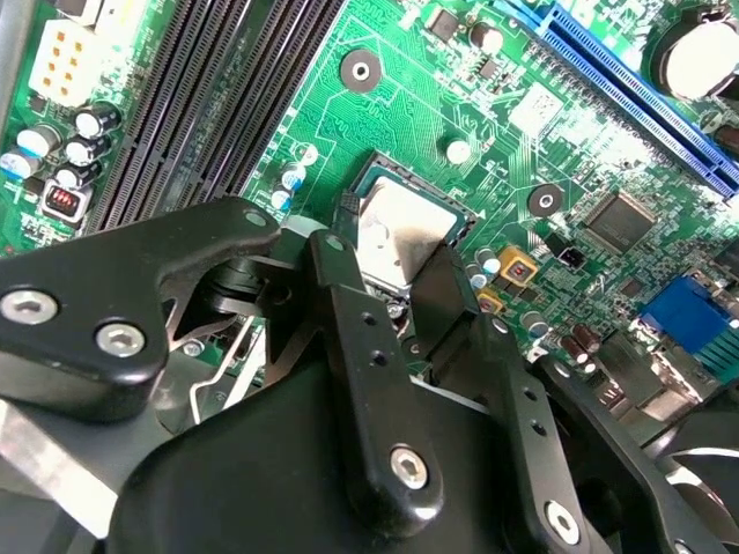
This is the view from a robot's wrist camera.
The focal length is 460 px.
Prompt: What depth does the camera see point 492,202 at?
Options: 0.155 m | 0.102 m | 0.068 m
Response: 0.155 m

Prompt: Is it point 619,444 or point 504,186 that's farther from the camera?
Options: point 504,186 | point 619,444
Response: point 504,186

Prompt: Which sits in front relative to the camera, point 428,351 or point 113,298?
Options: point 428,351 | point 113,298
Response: point 113,298

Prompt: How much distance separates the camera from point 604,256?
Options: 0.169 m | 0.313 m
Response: 0.169 m

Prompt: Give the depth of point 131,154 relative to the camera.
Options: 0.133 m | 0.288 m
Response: 0.133 m

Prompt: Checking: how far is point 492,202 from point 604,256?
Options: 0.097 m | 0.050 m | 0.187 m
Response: 0.050 m

